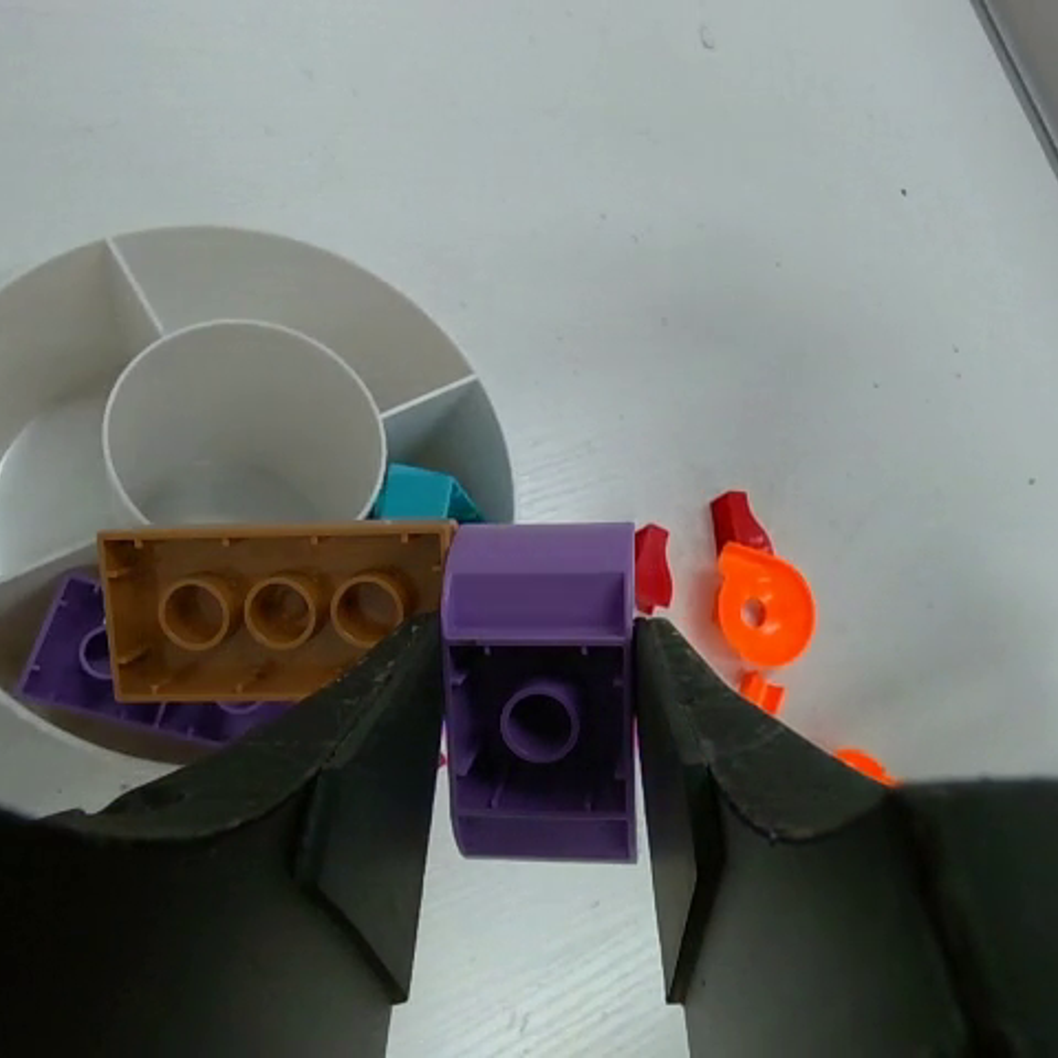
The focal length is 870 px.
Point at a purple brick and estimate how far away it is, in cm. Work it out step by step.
Position in the image: (536, 596)
Opposite edges: (535, 524), (540, 857)
Span in pixels = sqrt((540 - 535)^2 + (857 - 524)^2) = 333 px
True span: about 5.8 cm
Depth = focal length * true span / span in pixels = 870 * 5.8 / 333 = 15.2 cm
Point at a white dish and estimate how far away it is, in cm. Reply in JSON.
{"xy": [3, 490], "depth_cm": 26.6}
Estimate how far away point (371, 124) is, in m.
0.379
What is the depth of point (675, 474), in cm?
38.9
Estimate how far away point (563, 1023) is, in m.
0.301
